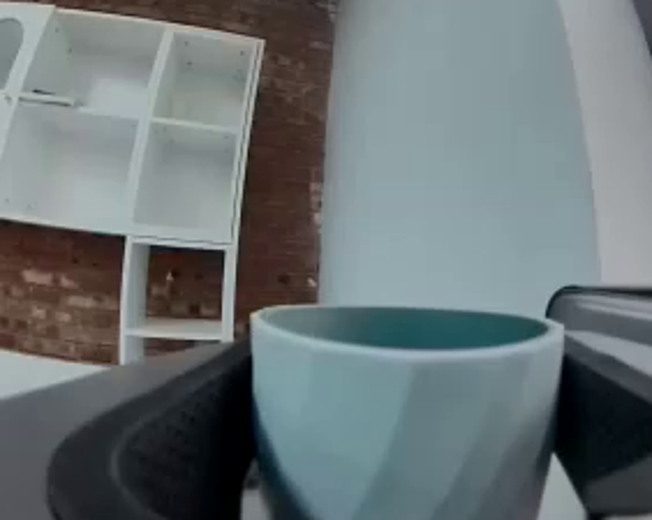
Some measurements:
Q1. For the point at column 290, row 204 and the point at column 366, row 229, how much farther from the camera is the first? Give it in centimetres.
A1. Approx. 41.9 cm

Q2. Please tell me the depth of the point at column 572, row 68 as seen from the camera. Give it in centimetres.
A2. Approx. 26.4 cm

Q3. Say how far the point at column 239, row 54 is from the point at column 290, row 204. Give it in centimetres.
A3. Approx. 54.1 cm

